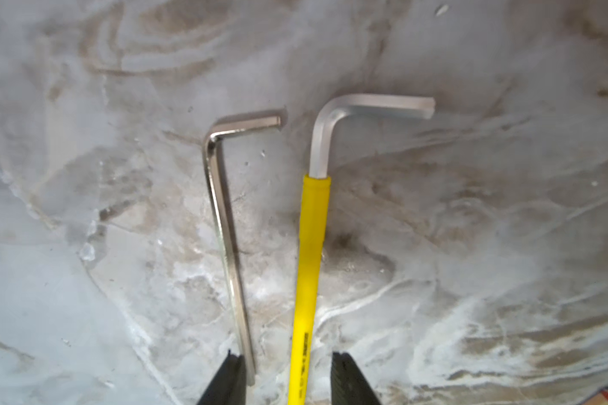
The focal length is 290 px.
vertical offset, wrist-cam image, gripper line to the yellow sleeve located at (306, 282)
[metres]
up by 0.014
Moving forward 0.01 m along where it's aimed, does the hand stay short of the yellow sleeve located at (306, 282)?
Yes.
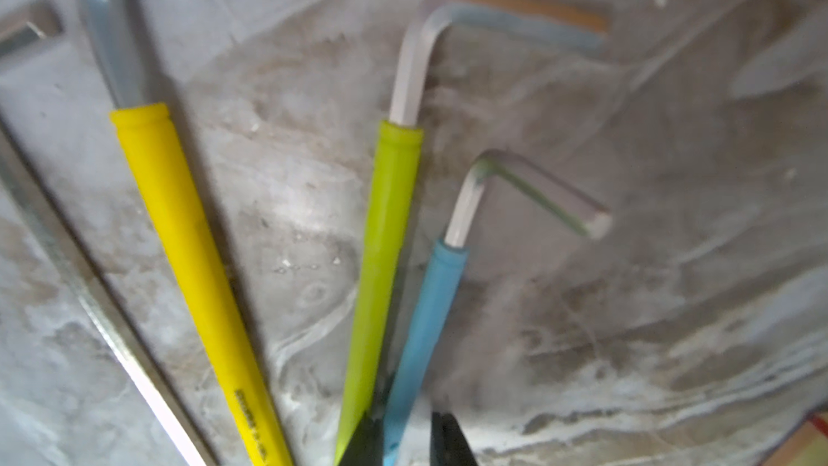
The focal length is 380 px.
vertical offset, wrist-cam image, gripper line to the green key located at (382, 264)
[metres]
up by 0.046
Moving forward 0.02 m along where it's aimed, does the hand stay short of the bare steel key located at (55, 236)?
No.
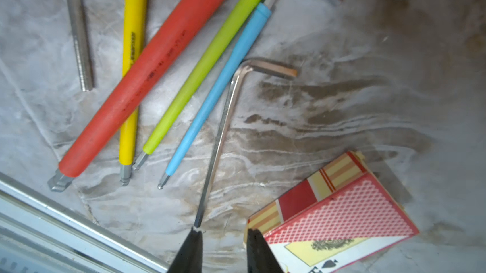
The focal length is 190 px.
vertical offset, wrist-cam image, gripper line to the thin bare hex key located at (222, 126)
[metres]
up by 0.038
Moving forward 0.04 m along where it's aimed, does the hand stay short of the red playing-card box located at (338, 218)?
No.
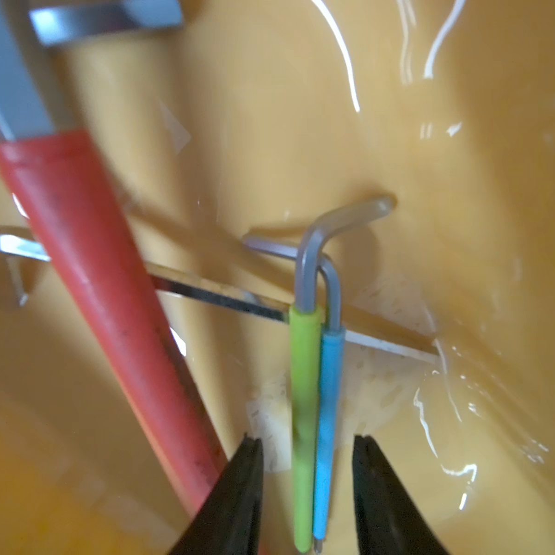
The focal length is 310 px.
vertical offset, wrist-cam image, gripper line to the red-sleeved hex key located at (101, 299)
[metres]
up by 0.057
